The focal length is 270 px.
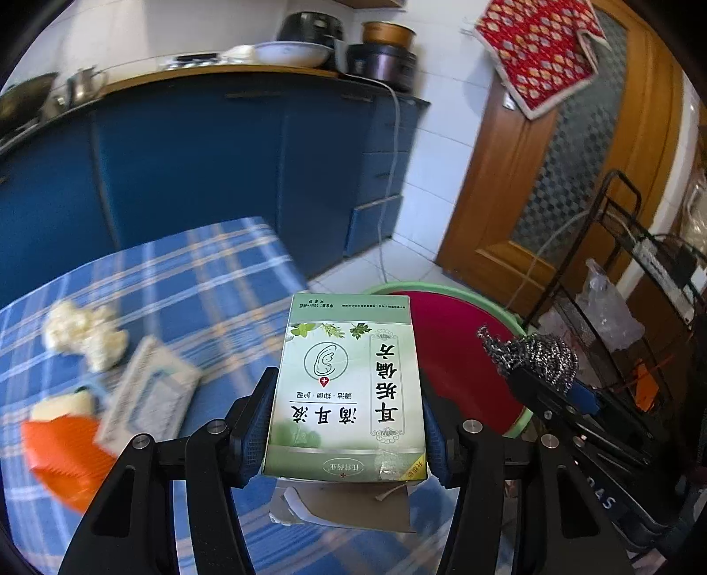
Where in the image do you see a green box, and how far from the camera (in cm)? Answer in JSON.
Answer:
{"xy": [349, 389], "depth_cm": 9.5}

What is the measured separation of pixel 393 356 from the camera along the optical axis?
10.5cm

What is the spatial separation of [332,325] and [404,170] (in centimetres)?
131.3

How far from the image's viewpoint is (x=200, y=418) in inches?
6.61

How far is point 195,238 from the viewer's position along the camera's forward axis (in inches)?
12.81

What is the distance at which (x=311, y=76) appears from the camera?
0.536 meters

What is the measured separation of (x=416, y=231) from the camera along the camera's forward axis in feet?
4.585

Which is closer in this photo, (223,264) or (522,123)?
(223,264)

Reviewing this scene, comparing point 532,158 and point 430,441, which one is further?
point 532,158

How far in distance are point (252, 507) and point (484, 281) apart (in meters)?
1.312

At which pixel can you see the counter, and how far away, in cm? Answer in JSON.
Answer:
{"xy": [212, 283], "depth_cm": 27.0}

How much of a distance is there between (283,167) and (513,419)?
767 mm

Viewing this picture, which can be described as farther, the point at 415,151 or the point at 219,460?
the point at 415,151

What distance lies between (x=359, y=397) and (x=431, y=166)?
1.325m

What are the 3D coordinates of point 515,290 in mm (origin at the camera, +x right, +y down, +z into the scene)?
(790, -53, 1112)

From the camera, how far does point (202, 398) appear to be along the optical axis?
179 millimetres

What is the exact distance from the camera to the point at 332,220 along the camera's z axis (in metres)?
1.025

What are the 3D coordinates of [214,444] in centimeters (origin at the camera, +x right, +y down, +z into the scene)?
(-3.8, 4.1, 6.4)

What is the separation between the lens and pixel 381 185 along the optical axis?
44.60 inches
